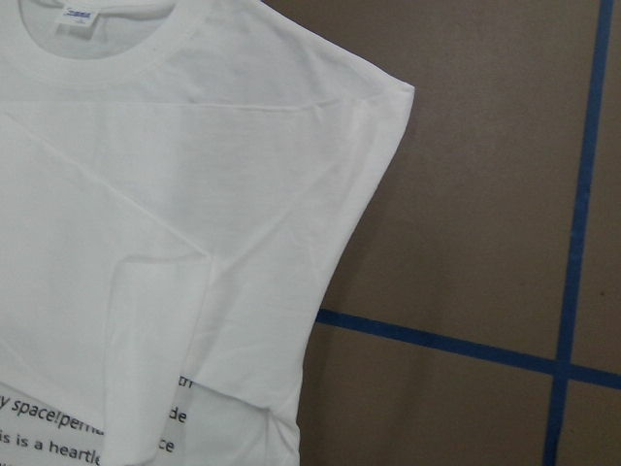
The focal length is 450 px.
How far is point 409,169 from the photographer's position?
1.101ft

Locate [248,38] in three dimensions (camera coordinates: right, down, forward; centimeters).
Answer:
(-5.1, -15.6, 36.1)

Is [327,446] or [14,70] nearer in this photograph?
[327,446]

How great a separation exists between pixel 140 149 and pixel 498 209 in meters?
0.28

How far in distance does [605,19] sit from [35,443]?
528 mm

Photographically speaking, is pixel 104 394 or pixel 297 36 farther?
pixel 297 36

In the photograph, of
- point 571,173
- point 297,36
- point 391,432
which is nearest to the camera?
point 391,432

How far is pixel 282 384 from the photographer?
30.6cm

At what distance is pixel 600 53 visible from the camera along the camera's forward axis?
1.129 feet

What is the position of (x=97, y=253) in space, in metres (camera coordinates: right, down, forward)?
(-0.160, 0.017, 0.334)

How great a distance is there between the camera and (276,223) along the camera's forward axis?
33.2 centimetres

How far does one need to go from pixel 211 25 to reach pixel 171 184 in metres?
0.14

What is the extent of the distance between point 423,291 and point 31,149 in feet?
1.06

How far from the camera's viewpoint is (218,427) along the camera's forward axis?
304 millimetres

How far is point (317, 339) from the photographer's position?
31.8cm

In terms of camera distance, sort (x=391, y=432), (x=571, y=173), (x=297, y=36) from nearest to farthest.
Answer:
(x=391, y=432) → (x=571, y=173) → (x=297, y=36)

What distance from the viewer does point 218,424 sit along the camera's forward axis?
30.5 centimetres

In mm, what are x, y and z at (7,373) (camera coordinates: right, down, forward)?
(-218, 102, 320)

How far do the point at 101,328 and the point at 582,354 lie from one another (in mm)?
338

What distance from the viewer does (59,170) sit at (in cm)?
34.9

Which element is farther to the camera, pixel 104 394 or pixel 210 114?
pixel 210 114

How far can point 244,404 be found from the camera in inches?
12.07

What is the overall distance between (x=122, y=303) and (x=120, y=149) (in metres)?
0.12
